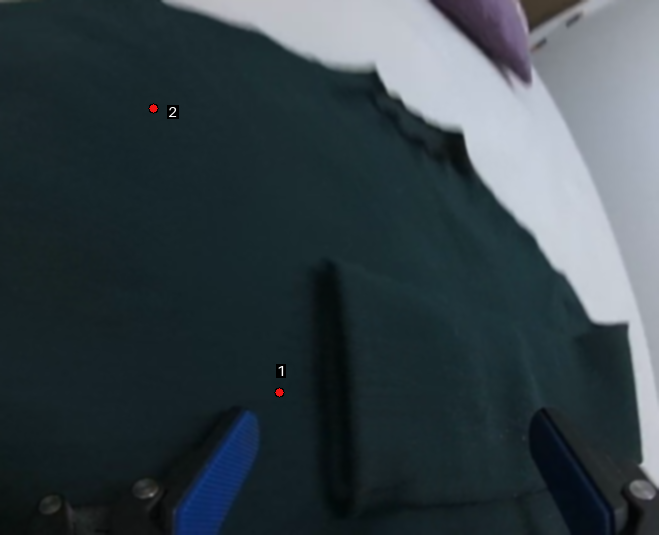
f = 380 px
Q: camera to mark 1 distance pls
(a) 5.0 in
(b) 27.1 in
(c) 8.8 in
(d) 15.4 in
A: a
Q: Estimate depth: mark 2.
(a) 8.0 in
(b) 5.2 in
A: b
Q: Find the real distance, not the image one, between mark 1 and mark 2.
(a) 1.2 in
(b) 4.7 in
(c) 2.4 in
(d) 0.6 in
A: b
